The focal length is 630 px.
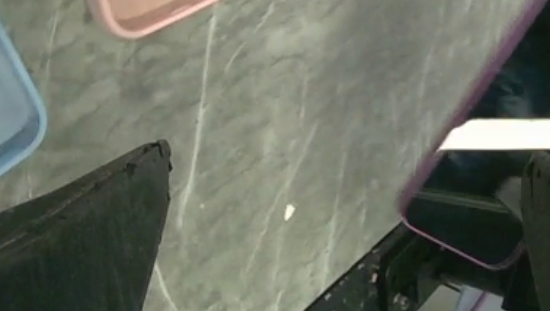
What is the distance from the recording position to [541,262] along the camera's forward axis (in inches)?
5.00

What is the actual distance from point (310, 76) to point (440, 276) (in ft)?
0.811

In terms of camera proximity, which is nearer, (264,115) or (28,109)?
(28,109)

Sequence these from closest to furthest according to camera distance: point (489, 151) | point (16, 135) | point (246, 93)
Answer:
point (16, 135) < point (489, 151) < point (246, 93)

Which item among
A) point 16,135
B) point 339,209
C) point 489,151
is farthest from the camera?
point 339,209

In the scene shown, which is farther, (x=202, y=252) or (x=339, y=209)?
(x=339, y=209)

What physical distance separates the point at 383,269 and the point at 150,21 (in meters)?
0.272

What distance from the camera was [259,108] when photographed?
33.4 cm

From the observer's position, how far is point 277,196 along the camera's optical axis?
0.362 meters

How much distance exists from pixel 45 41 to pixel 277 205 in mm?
165

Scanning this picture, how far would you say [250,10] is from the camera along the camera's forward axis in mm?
313

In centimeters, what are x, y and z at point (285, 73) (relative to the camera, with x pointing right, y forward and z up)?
(0.7, 34.4, 4.5)

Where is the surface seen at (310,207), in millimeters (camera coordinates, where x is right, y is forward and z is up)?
(23, 388, -31)

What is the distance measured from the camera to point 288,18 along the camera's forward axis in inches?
13.18

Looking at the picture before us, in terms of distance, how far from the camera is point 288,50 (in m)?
0.340

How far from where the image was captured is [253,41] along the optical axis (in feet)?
1.045

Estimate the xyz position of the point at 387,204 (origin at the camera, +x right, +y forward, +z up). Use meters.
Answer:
(0.083, 0.460, -0.035)

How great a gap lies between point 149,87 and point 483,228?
16.6 cm

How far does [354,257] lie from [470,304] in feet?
0.651

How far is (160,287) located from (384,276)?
201 mm

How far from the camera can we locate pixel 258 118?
1.097 feet

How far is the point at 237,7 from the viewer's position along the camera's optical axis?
306 millimetres

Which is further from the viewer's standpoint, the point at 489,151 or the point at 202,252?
the point at 202,252
